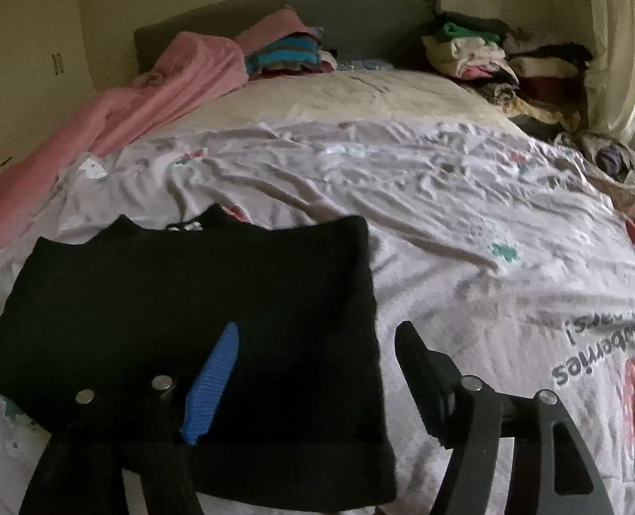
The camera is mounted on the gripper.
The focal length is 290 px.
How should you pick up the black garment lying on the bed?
Pinch it gently by an edge and lift slowly so that it doesn't drag the sheet along with it.
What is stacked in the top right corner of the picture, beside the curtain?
It is a pile of folded clothes.
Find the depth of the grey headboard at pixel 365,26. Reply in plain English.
The z-distance from the camera to the grey headboard at pixel 365,26 is 1305 mm.
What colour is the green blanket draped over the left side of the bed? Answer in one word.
Pink
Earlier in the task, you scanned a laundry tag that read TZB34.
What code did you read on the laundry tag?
The laundry tag read TZB34.
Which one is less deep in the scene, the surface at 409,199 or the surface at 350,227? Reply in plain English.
Of the surface at 409,199 and the surface at 350,227, nearest the camera position is the surface at 350,227.
